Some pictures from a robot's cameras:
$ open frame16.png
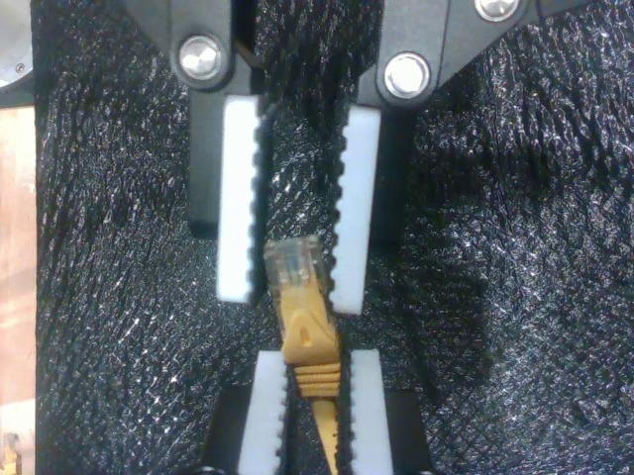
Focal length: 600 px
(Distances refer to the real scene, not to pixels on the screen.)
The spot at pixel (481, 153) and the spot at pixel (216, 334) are 19.5 cm apart.
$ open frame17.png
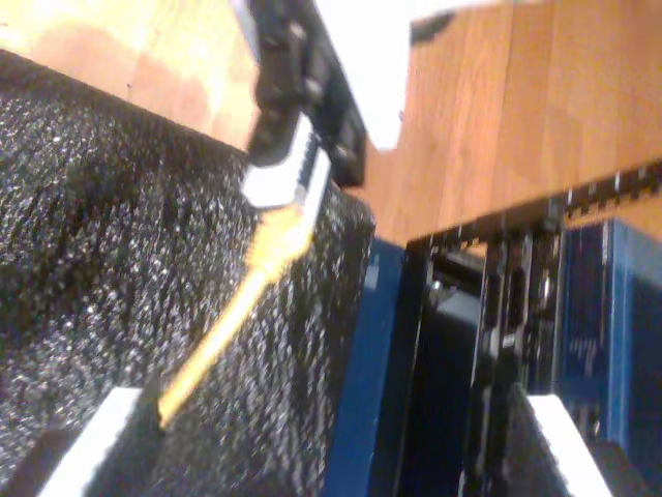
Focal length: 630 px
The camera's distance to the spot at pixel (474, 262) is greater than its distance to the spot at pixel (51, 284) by 24.5 cm.
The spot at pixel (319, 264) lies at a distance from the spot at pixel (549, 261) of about 20.3 cm.
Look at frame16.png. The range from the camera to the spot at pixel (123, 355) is 38.7 cm.
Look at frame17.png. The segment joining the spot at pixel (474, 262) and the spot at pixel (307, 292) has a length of 22.3 cm.
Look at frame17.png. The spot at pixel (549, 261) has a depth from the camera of 52.1 cm.
